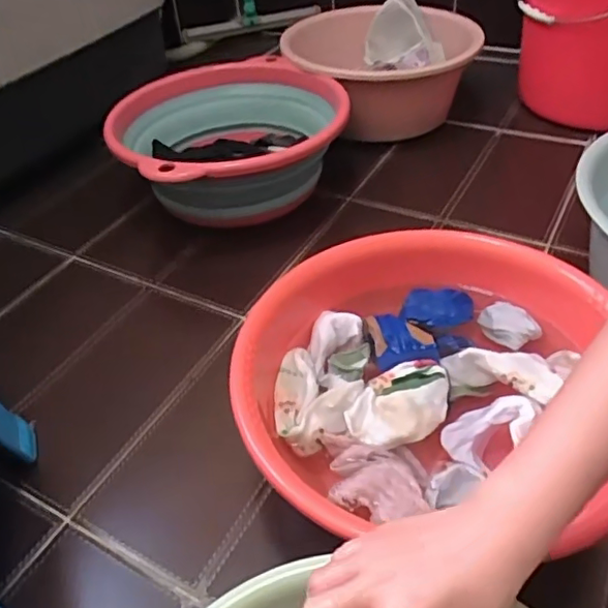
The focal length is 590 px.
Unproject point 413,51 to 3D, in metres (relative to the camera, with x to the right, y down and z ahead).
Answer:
(0.201, -0.465, 1.087)

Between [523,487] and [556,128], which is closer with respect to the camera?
[523,487]

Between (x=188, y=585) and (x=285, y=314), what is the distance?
27.0 centimetres

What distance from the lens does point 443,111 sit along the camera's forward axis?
3.443ft

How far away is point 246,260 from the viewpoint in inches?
34.39

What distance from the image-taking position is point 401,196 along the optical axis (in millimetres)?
954

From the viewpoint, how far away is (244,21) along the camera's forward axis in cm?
143.3

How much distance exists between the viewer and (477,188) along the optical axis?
3.045 ft

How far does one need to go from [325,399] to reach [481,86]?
2.841ft

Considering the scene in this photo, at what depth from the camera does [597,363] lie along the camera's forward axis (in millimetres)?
359

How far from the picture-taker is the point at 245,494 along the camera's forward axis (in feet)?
1.941

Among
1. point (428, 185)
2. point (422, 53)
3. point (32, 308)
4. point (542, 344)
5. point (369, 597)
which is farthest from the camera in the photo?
point (422, 53)

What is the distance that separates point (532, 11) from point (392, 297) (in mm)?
609

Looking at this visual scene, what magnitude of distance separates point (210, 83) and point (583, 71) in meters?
0.602

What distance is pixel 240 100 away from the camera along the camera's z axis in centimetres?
101.9

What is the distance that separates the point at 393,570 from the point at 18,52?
4.174ft

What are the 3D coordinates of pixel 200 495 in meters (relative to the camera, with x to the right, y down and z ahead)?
(-0.103, 0.190, 0.585)

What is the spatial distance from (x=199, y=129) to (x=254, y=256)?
10.90 inches

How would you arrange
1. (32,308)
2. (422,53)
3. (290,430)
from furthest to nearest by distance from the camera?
(422,53)
(32,308)
(290,430)

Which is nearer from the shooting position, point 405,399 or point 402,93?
point 405,399

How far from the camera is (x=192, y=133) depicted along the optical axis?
99.9 centimetres

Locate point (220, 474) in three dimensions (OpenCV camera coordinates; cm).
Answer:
(-8.5, 17.3, 60.0)

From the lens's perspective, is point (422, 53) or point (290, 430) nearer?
point (290, 430)
